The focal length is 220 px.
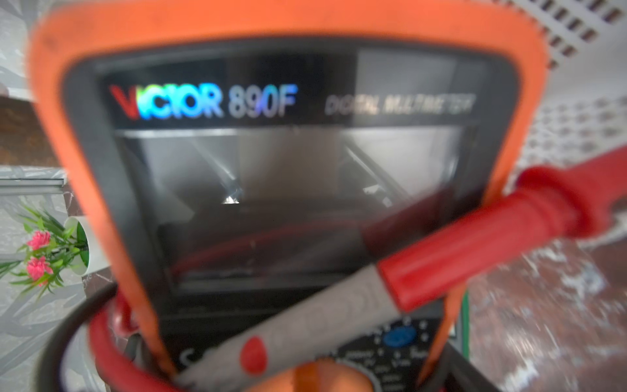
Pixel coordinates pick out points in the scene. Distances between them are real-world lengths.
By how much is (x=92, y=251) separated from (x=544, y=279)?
595mm

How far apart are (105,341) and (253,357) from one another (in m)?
0.048

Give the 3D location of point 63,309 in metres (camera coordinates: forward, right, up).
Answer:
(0.568, -0.627, -0.271)

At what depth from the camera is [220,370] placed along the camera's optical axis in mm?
57

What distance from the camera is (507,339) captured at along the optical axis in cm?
21.1

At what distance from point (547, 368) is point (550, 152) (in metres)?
0.182

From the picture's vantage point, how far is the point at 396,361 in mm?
65

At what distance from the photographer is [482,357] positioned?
220 millimetres

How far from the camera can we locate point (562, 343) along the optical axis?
19.5cm

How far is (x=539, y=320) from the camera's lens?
200 mm

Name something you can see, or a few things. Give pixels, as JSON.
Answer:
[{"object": "red test probe", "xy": [475, 244]}]

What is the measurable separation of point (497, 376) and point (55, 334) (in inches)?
12.97

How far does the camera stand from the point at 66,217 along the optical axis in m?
0.616

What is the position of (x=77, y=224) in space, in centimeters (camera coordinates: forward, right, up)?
(37.5, -38.9, -4.4)

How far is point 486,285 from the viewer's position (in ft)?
0.704
